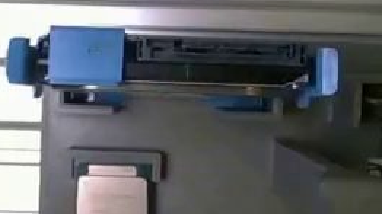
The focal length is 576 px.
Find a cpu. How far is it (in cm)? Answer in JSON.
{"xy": [115, 201], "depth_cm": 34.4}
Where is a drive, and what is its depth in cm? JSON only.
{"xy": [178, 64], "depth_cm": 20.5}
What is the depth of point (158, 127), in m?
0.355
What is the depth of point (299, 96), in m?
0.228
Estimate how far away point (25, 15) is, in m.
0.363
